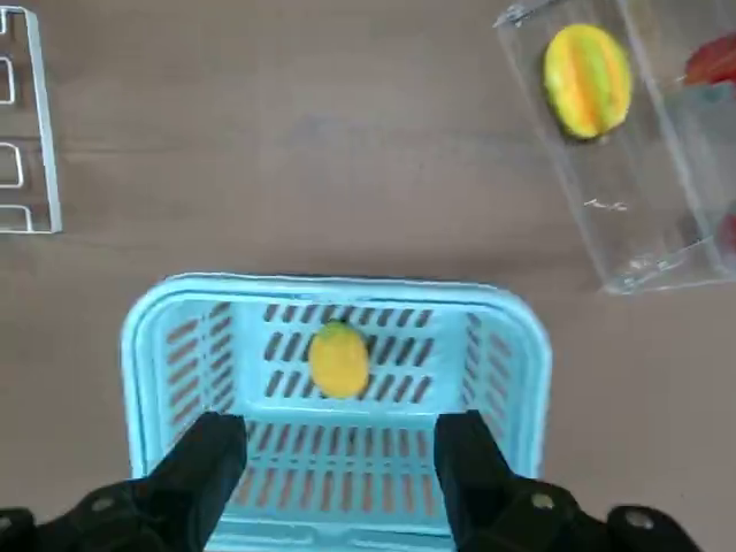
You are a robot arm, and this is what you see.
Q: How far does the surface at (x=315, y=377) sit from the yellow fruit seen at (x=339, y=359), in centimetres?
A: 3.6 cm.
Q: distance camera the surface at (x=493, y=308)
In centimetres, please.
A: 32.2 cm.
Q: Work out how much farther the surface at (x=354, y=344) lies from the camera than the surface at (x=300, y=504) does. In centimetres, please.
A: 7.0 cm.
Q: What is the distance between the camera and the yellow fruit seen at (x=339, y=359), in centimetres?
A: 46.4 cm.
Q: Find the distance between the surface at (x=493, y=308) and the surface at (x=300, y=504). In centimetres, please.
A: 25.1 cm.
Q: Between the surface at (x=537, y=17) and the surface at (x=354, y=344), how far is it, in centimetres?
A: 38.0 cm.
